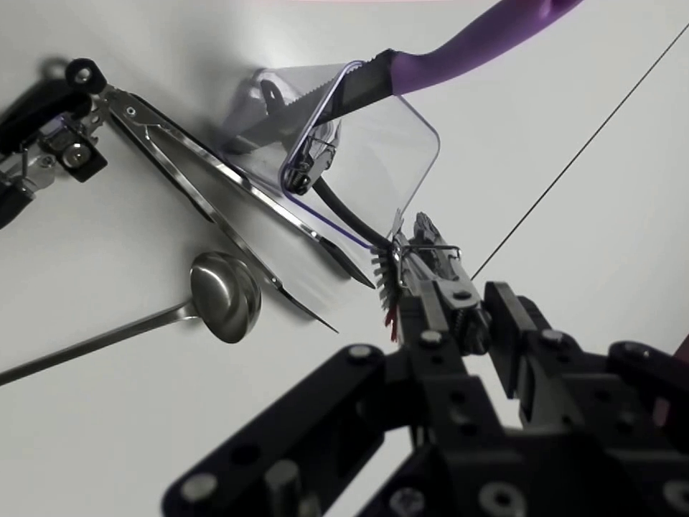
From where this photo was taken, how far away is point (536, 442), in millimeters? 91
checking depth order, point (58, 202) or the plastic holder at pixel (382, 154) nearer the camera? point (58, 202)
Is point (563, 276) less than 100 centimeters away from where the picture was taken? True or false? True
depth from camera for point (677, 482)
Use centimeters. 7.1
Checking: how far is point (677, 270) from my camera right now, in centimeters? 101.5
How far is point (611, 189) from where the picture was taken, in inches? 31.4
